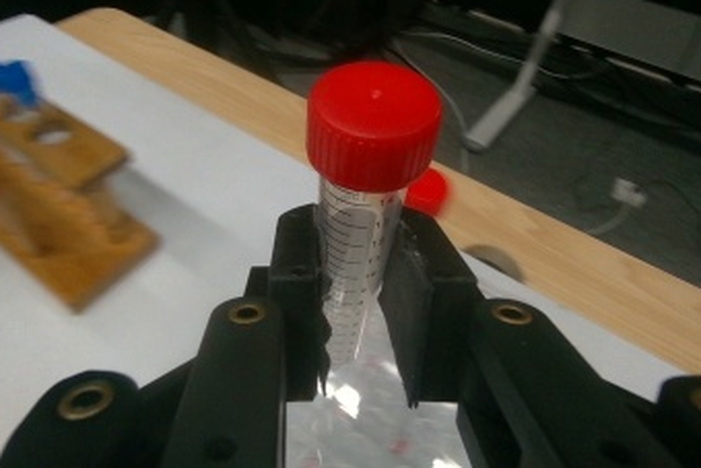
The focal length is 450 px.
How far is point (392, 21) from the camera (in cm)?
155.8
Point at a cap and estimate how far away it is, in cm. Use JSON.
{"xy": [374, 112], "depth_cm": 5.6}
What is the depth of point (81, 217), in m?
0.297
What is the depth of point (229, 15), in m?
1.423
